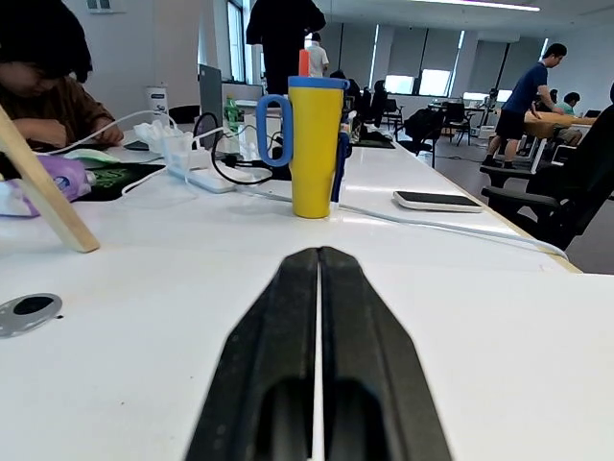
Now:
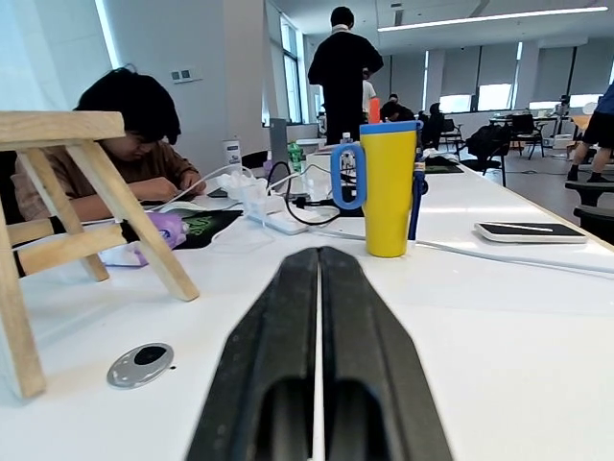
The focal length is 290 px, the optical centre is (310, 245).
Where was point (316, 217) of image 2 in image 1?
[245, 177]
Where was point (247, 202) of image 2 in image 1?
[169, 154]
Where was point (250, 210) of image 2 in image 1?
[171, 164]
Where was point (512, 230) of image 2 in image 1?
[424, 199]
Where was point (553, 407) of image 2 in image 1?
[427, 341]
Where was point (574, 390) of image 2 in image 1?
[447, 328]
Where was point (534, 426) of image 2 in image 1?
hidden
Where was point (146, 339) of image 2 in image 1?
[30, 289]
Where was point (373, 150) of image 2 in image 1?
[301, 105]
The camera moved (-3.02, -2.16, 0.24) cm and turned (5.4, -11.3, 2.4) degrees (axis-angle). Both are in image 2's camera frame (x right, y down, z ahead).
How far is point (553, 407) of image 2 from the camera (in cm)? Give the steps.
In image 1: (427, 341)
Lens distortion: small
Corrected for the turn = (427, 341) rotated by (-5.4, 11.3, -2.4) degrees = (512, 378)
Parallax in x = 512 - 553 = -41 px
Pixels from centre = 512 - 310 = 202 px
Depth = (focal length * move right - pixels from centre * move ahead) / parallax = (290 * (-3.02) - 202 * 0.24) / (-41) = (-875.8 - 48.48) / (-41) = -924.28 / (-41) = 22.5 cm
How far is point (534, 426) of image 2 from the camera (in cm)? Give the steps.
In image 1: hidden, so can't triangulate
Estimated depth ≈ 20.3 cm
